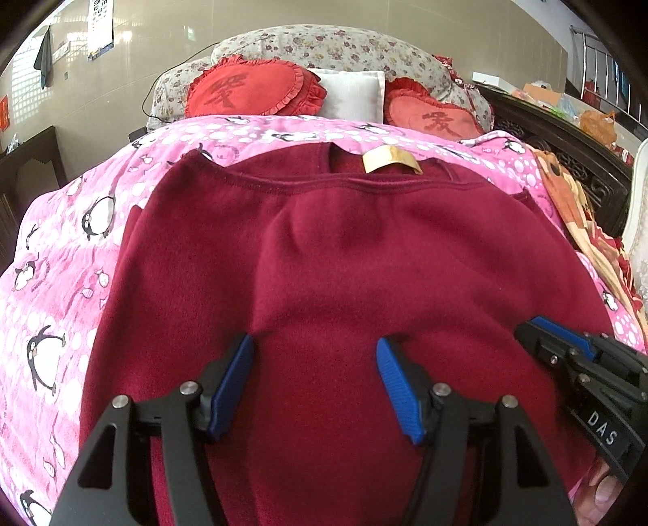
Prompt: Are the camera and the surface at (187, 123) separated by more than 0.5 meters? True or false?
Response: False

